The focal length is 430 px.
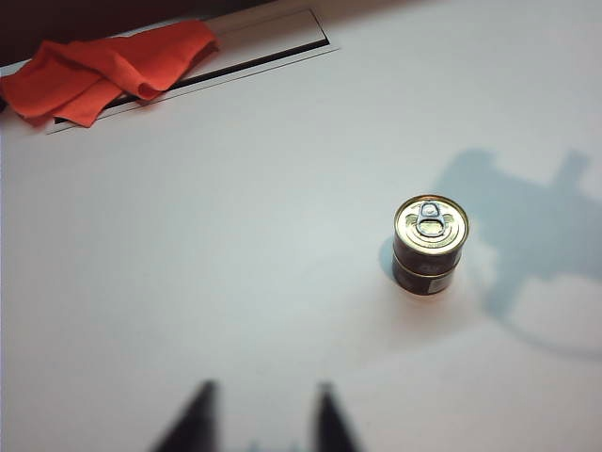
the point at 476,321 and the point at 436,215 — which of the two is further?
the point at 476,321

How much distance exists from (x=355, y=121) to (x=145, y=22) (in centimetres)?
35.6

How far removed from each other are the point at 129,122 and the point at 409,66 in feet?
1.170

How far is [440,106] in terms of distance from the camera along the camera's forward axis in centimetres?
48.7

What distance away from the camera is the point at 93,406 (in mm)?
352

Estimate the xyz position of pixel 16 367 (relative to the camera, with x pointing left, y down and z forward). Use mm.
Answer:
(259, 124, 379)

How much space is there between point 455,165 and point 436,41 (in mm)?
206

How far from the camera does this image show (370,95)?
1.677ft

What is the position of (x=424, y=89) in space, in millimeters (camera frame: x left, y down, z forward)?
(-136, -162, 505)

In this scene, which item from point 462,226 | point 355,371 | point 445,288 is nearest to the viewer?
point 462,226

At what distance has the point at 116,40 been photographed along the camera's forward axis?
60.0 cm

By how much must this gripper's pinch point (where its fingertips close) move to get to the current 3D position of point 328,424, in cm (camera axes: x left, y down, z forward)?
(-1.3, 0.0, -1.3)

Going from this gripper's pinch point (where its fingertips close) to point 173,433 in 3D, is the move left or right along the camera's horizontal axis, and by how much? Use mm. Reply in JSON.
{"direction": "left", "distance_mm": 96}

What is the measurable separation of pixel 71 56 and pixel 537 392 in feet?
2.137

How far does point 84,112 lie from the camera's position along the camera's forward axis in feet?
1.803

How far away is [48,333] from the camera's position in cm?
39.3

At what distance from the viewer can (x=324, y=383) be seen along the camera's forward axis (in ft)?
1.109

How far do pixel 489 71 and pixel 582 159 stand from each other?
156 millimetres

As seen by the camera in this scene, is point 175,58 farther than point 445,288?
Yes

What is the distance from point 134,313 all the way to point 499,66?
486 millimetres

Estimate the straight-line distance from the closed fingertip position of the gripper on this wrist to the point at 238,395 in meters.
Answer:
0.269

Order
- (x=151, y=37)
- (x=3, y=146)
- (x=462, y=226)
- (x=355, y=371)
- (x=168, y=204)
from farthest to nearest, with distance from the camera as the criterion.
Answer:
1. (x=151, y=37)
2. (x=3, y=146)
3. (x=168, y=204)
4. (x=355, y=371)
5. (x=462, y=226)

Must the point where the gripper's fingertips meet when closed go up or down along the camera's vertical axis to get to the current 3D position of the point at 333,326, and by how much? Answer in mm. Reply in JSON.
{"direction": "down", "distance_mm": 46}

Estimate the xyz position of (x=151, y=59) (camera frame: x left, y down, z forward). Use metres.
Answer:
(0.211, -0.224, 0.575)

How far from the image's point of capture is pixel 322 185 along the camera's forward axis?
0.446 meters

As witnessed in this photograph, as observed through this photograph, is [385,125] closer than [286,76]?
Yes

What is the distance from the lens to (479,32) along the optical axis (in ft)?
1.802
